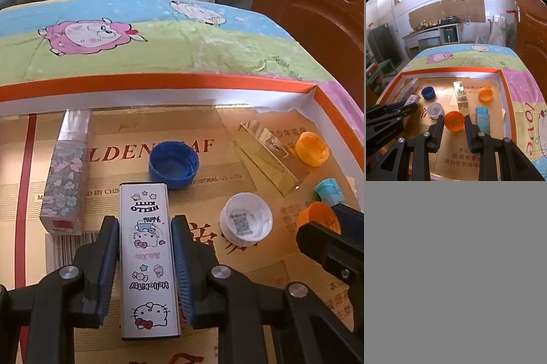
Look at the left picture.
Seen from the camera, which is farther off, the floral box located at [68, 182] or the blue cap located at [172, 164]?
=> The blue cap.
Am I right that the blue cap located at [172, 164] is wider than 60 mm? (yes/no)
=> No.
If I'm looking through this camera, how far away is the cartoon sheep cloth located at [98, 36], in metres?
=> Around 0.280 m.
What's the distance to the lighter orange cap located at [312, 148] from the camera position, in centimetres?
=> Around 17.8 cm.
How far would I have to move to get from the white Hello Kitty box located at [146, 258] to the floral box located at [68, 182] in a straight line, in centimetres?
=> Around 5.6 cm.
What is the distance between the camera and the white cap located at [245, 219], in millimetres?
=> Around 135 mm.
